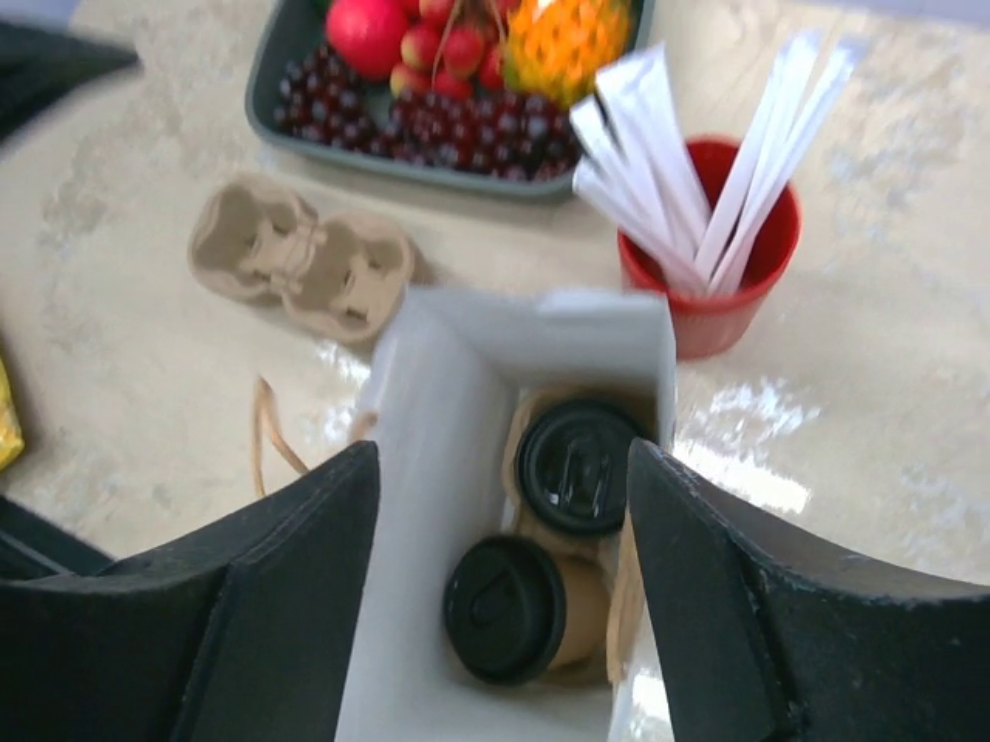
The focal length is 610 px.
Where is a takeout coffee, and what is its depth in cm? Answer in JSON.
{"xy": [523, 609], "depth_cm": 35.6}
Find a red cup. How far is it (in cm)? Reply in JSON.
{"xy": [709, 323], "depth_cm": 39.4}
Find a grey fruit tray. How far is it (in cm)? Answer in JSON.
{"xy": [294, 31], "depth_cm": 59.5}
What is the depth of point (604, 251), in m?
0.528
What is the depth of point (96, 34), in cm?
70.9
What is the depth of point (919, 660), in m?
0.049
